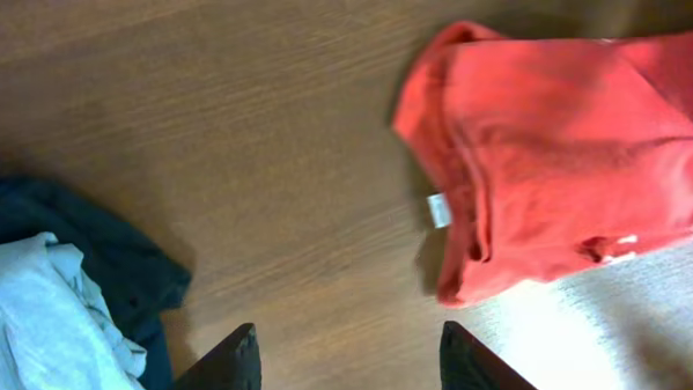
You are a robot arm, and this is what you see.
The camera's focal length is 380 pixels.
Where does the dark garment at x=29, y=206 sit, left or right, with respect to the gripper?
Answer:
Left.
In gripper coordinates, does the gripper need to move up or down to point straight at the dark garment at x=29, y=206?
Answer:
Shift down.
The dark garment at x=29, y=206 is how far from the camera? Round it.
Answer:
Depth: 27 centimeters.
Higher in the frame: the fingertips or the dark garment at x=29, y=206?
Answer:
In the frame, the dark garment at x=29, y=206 appears higher than the fingertips.
